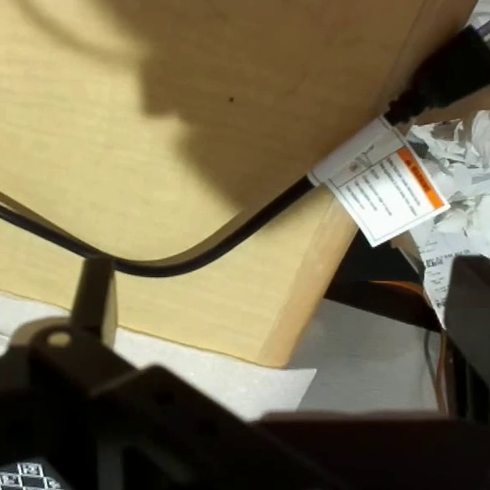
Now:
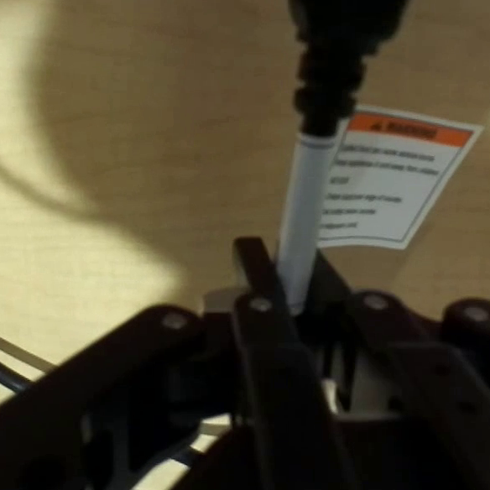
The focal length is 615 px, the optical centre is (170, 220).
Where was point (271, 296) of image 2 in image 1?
on the gripper
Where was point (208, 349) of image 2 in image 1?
on the gripper
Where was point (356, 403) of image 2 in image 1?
on the gripper
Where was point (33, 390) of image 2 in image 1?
on the gripper
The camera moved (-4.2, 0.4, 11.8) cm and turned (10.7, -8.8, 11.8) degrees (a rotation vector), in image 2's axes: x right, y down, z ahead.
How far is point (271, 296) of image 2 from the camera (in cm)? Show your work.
Same point in image 1: it moves with the camera, so can't triangulate
Depth by eye ≈ 13.2 cm
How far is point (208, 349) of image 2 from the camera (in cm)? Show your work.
Same point in image 1: it moves with the camera, so can't triangulate
Depth by eye ≈ 12.1 cm
